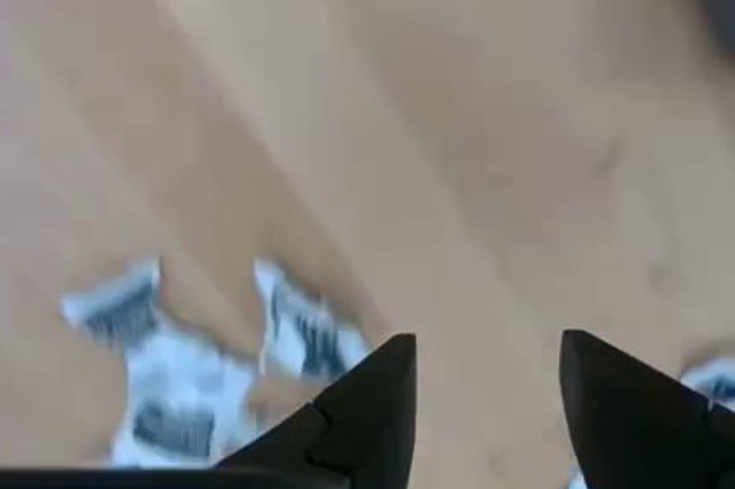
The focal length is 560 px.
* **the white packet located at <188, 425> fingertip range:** 0.163 m.
